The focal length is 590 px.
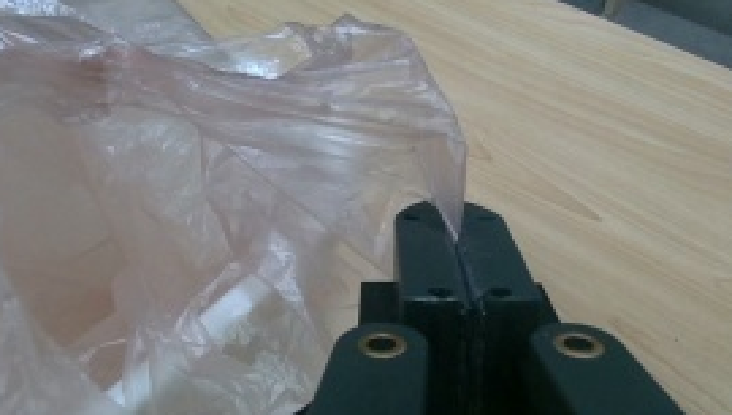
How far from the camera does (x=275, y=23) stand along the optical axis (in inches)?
18.12

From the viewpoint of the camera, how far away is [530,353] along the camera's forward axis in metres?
0.070

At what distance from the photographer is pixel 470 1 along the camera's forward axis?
477mm

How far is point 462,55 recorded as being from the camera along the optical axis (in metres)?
0.426

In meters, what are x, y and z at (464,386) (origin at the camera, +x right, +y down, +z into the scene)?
(0.014, 0.025, 0.082)

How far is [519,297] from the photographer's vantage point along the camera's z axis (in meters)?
0.080

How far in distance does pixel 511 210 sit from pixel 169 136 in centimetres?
20.4

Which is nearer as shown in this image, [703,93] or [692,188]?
[692,188]

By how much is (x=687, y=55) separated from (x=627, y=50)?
43 mm

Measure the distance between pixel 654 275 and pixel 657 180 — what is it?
7.1 centimetres

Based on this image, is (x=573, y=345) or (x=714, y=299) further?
(x=714, y=299)

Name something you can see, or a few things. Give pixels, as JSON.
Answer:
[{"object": "thin pinkish plastic bag", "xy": [61, 199]}]

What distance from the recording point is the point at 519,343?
0.080m

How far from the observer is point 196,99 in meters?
0.177

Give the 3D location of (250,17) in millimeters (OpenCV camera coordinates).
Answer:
(-89, -148, 465)

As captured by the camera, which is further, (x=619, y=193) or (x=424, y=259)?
(x=619, y=193)

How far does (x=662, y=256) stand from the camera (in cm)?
30.2

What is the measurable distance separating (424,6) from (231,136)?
0.338m
